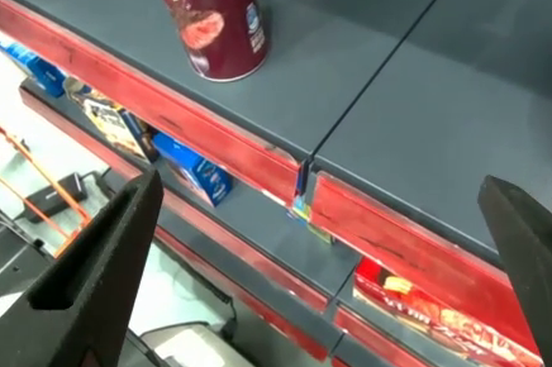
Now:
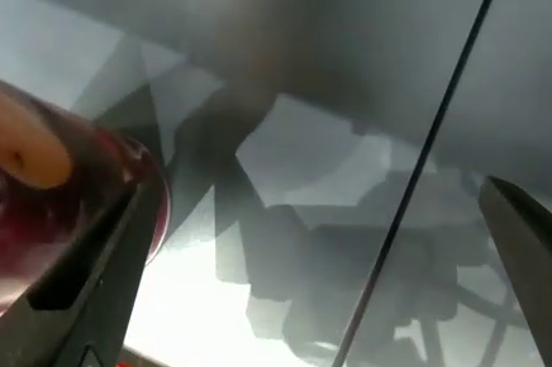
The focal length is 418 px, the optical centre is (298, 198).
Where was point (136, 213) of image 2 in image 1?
on the gripper
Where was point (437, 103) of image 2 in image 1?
[413, 19]
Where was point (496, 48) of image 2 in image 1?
out of view
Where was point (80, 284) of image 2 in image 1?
on the gripper
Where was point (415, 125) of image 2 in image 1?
[398, 28]
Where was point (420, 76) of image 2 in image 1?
[406, 7]
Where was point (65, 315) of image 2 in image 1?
on the gripper
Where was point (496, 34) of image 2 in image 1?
out of view
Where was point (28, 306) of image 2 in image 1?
on the gripper
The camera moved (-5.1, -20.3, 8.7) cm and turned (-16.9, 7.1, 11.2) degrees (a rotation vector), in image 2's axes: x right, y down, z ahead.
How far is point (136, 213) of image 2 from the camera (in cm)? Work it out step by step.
Match in image 1: it moves with the camera, so can't triangulate
Depth by eye ≈ 10.3 cm
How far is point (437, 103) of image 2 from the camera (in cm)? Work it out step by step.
Match in image 1: (413, 19)
Lens distortion: small
Without the rotation = (413, 19) rotated by (16.9, -7.1, -11.2) degrees = (320, -165)
Parallax in y = -165 - 103 = -268 px
Pixels from centre = -165 - 198 = -363 px
Depth = (focal length × move down - pixels from centre × move ahead) / parallax = (418 × (-20.3) - (-363) × 8.7) / (-268) = (-8485.4 - (-3158.1)) / (-268) = -5327.3 / (-268) = 19.9 cm
